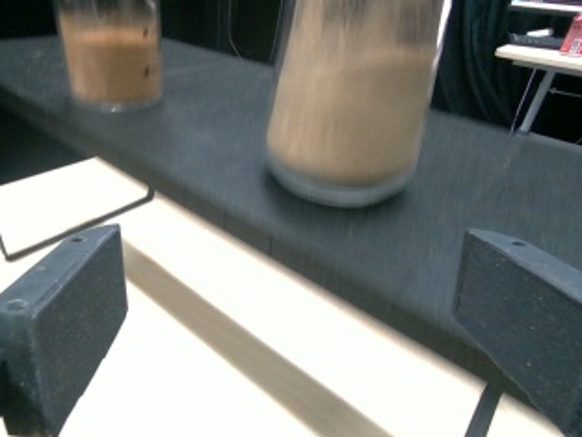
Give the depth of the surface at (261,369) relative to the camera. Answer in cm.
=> 32.0 centimetres
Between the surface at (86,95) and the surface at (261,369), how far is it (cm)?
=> 23.5 centimetres
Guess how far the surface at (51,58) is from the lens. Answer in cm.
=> 30.7 centimetres
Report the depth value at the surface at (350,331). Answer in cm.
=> 36.3 centimetres
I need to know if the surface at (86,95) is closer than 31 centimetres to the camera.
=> yes
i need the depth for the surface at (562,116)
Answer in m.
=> 1.596 metres
